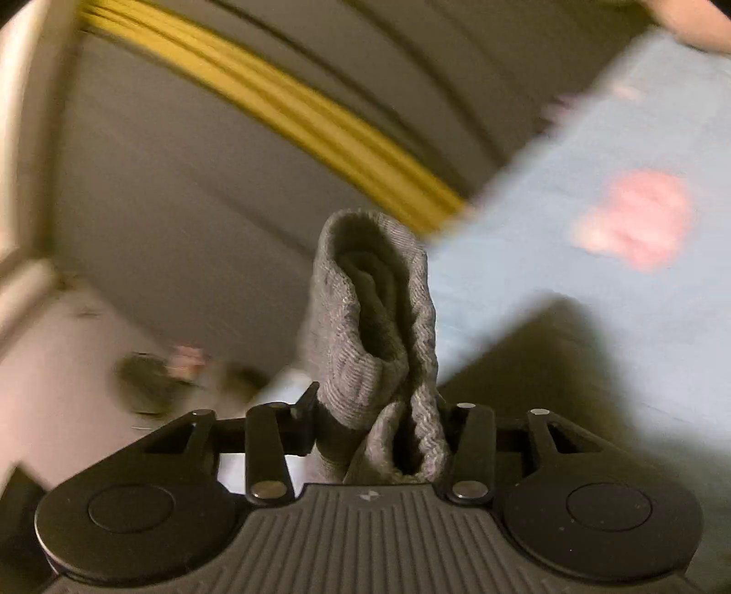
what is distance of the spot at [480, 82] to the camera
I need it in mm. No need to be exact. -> About 1023 mm.
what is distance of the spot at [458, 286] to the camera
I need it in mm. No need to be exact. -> About 481 mm.
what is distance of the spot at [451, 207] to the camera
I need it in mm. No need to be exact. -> About 1260 mm.
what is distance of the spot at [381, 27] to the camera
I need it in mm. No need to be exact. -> About 921 mm.
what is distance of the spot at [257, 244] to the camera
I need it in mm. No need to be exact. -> About 1475 mm.
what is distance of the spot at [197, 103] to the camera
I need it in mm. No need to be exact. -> About 1093 mm.
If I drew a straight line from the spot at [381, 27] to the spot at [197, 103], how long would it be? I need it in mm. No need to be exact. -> It comes to 807 mm.
